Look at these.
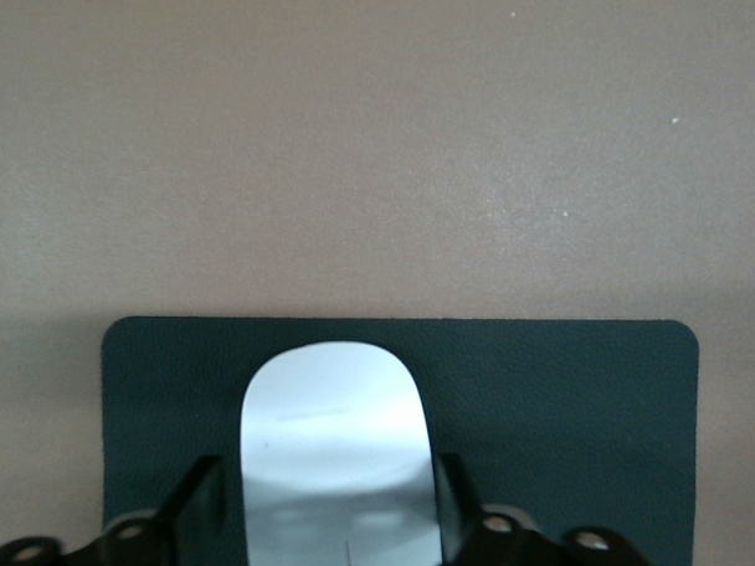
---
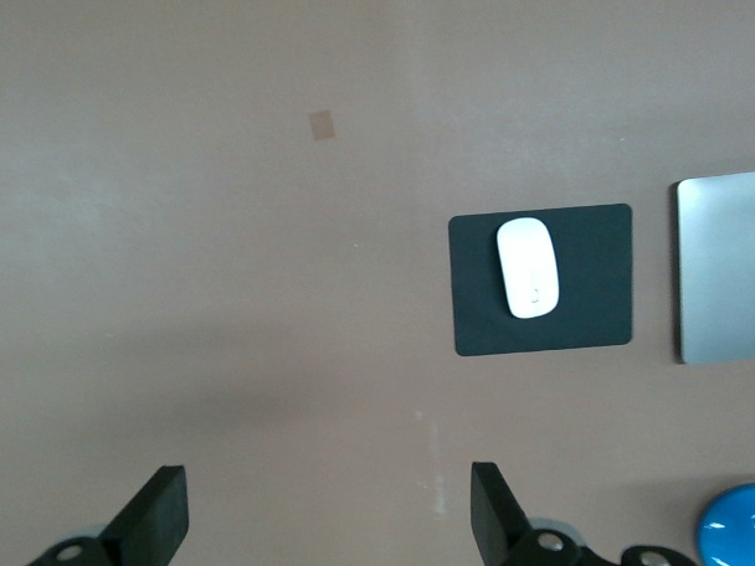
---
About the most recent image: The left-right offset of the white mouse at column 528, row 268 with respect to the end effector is 7.6 inches right.
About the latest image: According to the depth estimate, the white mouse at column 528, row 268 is 20.8 inches from the camera.
